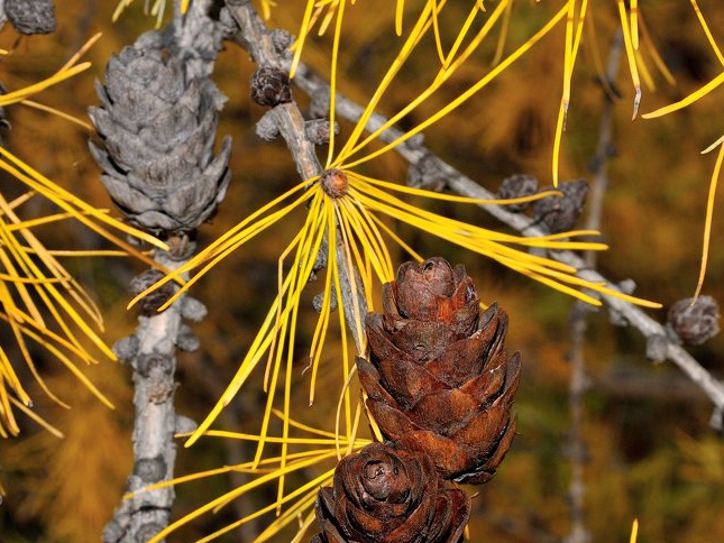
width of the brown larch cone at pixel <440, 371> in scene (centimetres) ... 2
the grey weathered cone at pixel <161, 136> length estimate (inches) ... 1
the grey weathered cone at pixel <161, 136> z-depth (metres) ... 0.26
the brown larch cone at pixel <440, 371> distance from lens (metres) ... 0.24
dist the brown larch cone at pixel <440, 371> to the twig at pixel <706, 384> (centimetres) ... 7
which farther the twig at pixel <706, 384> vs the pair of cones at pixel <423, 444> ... twig
